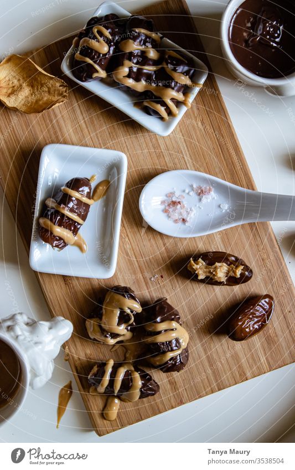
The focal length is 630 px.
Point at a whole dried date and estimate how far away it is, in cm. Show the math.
Location: (220, 269)
Edge pixels: (187, 265), (252, 273)
Size in the image = sqrt((252 - 187)**2 + (273 - 265)**2) = 65 px
Physical size ~ 4.6 cm
Depth = focal length * physical size / size in the image = 630 * 4.6 / 65 = 44.6 cm
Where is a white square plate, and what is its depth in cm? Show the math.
Location: (97, 216)
Edge pixels: (78, 275), (84, 147)
Size in the image = sqrt((84 - 78)**2 + (275 - 147)**2) = 128 px
Physical size ~ 9.0 cm
Depth = focal length * physical size / size in the image = 630 * 9.0 / 128 = 44.3 cm
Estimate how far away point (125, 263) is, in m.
0.454
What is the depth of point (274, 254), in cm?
45.8
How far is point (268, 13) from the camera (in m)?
0.416
